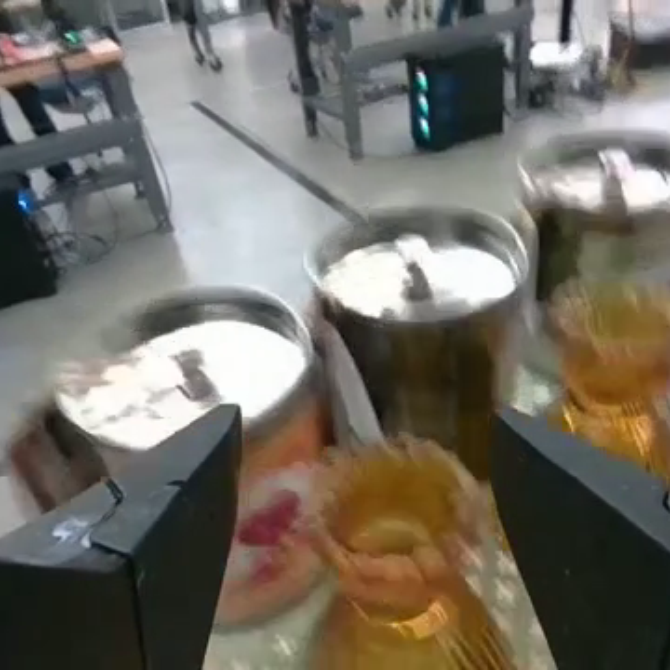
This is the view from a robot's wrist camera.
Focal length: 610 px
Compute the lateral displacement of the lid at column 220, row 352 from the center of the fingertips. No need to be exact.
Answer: My estimate is 4 centimetres to the left.
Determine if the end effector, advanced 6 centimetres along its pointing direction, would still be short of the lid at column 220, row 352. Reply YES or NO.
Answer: YES
